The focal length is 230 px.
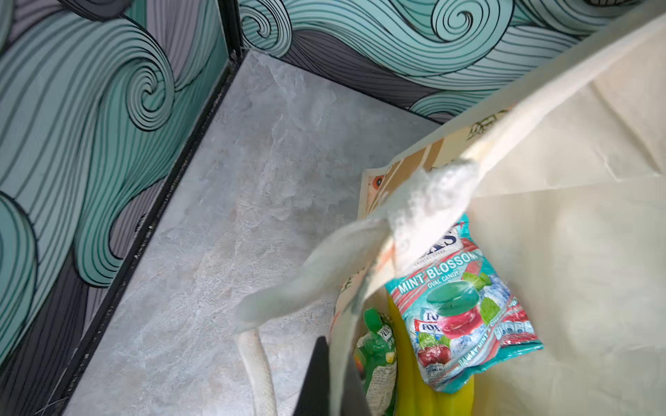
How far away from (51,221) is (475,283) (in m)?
0.475

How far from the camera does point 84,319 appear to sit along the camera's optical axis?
1.176 feet

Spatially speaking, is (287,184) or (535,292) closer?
(535,292)

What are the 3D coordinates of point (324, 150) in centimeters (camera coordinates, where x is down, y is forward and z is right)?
(-12.6, 49.9, -0.8)

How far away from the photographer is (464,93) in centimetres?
54.1

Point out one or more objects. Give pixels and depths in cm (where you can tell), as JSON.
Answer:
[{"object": "green packet", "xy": [376, 356]}, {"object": "teal-red packet", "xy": [465, 309], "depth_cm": 22.4}]

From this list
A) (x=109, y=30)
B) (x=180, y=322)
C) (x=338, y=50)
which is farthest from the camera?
(x=338, y=50)

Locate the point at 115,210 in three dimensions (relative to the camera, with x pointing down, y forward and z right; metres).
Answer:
(-0.005, 0.362, -0.331)

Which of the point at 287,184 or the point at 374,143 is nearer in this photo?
the point at 287,184

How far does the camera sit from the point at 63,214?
11.27 inches

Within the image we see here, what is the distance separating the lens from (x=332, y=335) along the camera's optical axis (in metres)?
0.085

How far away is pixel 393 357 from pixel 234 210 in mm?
330

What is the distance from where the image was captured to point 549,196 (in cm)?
17.9

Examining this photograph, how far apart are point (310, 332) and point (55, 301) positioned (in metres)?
0.348

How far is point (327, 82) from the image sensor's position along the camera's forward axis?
55.6 cm

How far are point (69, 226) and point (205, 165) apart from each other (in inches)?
7.79

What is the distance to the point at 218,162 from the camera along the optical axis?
1.455ft

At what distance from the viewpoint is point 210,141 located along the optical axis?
17.88 inches
